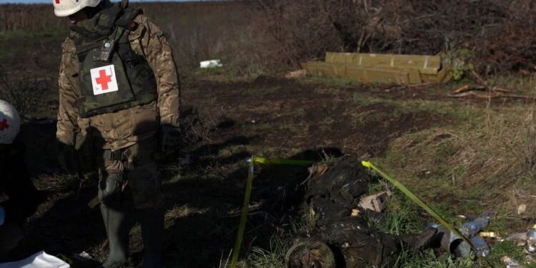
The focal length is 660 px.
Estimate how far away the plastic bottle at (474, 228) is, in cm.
489.3
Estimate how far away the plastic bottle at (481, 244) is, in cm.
455.5
